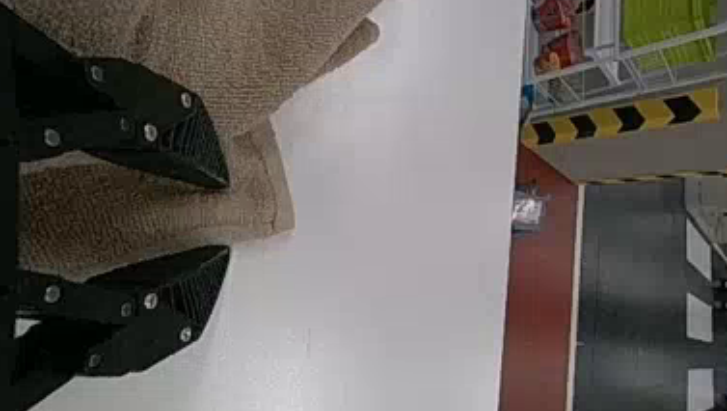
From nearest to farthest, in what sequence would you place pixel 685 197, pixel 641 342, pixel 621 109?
1. pixel 621 109
2. pixel 641 342
3. pixel 685 197

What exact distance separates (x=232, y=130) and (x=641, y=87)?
1.549 m

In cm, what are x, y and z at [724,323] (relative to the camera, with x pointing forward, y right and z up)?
(667.5, 590.9, -192.9)

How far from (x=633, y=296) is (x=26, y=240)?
171.59 inches

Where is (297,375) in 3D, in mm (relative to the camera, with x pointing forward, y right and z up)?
(230, -36, -94)

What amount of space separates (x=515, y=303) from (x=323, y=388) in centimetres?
200.6

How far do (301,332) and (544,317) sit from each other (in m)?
2.355

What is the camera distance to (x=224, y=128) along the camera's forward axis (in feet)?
0.630

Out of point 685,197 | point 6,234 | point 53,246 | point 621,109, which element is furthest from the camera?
point 685,197

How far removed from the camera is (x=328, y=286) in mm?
248

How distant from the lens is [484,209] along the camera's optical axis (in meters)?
0.368

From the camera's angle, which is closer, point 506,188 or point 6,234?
point 6,234

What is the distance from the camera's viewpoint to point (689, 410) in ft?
15.884

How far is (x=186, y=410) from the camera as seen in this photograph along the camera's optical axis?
0.189 metres

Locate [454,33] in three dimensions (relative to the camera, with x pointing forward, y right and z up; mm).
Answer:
(351, 76, 143)

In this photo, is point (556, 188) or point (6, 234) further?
point (556, 188)

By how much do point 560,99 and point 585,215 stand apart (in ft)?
5.452

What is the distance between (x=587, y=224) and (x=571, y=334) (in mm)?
827

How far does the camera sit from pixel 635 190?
12.383ft

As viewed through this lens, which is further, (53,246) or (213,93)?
(213,93)

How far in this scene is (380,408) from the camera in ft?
0.892

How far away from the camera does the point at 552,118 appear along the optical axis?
2.032 meters

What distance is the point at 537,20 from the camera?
143.9 cm
